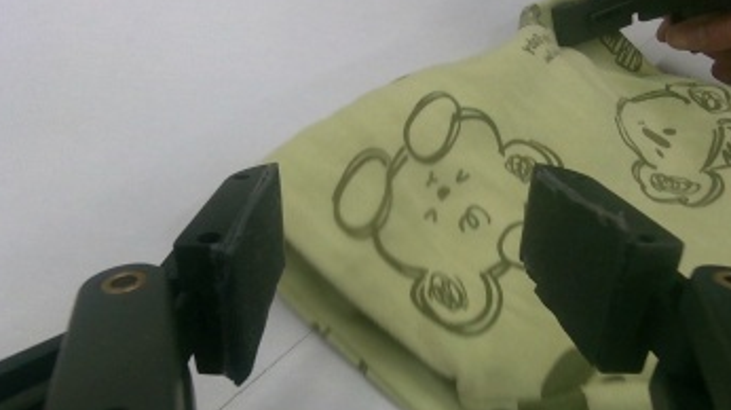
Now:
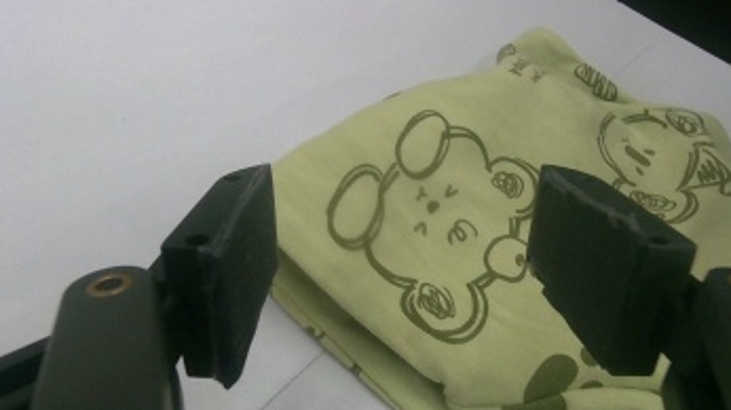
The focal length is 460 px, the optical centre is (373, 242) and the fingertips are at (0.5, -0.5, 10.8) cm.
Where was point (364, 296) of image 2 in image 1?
[372, 287]
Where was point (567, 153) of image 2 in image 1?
[584, 134]
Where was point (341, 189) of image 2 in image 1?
[347, 175]
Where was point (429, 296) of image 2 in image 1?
[441, 287]
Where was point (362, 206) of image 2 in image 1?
[369, 192]
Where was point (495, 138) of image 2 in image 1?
[508, 119]
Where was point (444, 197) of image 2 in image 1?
[455, 182]
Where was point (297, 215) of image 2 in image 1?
[302, 202]
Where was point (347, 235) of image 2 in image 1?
[354, 223]
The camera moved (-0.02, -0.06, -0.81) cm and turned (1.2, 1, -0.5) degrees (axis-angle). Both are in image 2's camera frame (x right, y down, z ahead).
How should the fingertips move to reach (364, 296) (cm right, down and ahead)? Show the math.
In image 1: (372, 287)
Lens distortion: small
Corrected for the turn = (372, 287) rotated by (-1.2, -1, 0.5) degrees = (364, 297)
Disparity in y = 297 - 296 = 1 px, too small to triangulate
Depth by eye ~ 15.9 cm
Right of the camera = (x - centre x) * depth / focal length = (364 - 373) * 15.9 / 460 = -0.3 cm
Down from the camera = (y - centre y) * depth / focal length = (296 - 242) * 15.9 / 460 = 1.9 cm
Offset = (right, down, depth) - fingertips = (-0.3, 1.9, 15.9) - (0.5, -0.5, 10.8) = (-0.8, 2.4, 5.1) cm
Is that point where the fingertips would close? no
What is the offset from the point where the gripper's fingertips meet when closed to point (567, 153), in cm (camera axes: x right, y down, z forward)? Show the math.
In image 1: (584, 134)
Lens distortion: small
Corrected for the turn = (584, 134) rotated by (-1.2, -1, 0.5) degrees = (574, 147)
Disparity in x = 574 - 567 = 7 px, too small to triangulate
Depth by eye ~ 20.9 cm
Right of the camera = (x - centre x) * depth / focal length = (567 - 373) * 20.9 / 460 = 8.8 cm
Down from the camera = (y - centre y) * depth / focal length = (153 - 242) * 20.9 / 460 = -4.0 cm
Offset = (right, down, depth) - fingertips = (8.8, -4.0, 20.9) - (0.5, -0.5, 10.8) = (8.3, -3.5, 10.1) cm
Is that point where the fingertips would close? no
